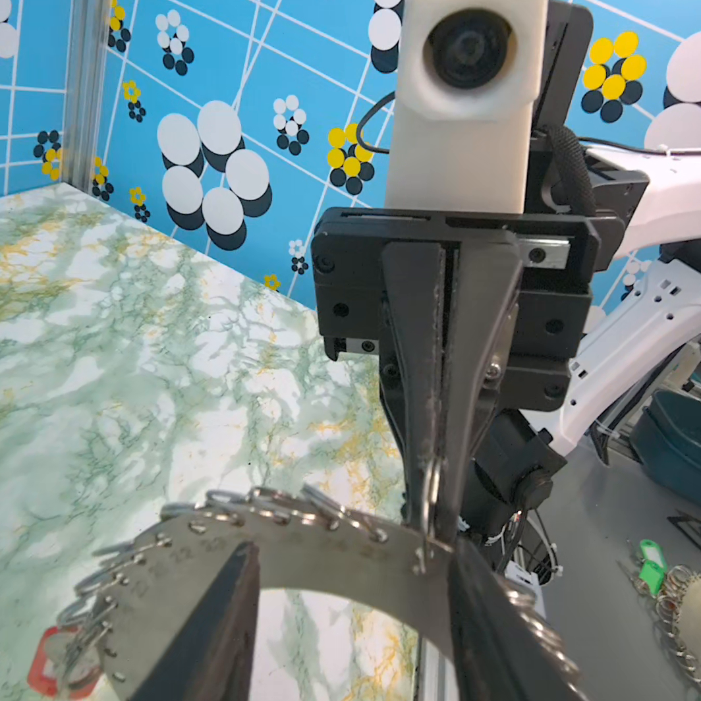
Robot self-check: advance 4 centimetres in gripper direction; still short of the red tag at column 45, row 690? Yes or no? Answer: yes
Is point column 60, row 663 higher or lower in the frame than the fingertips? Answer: In the frame, point column 60, row 663 appears lower than the fingertips.
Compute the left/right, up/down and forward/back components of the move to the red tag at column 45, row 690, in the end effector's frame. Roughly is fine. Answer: Shift 18 centimetres left, 22 centimetres down and 8 centimetres forward.
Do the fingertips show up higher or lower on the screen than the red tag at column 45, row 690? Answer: The fingertips are higher in the image.
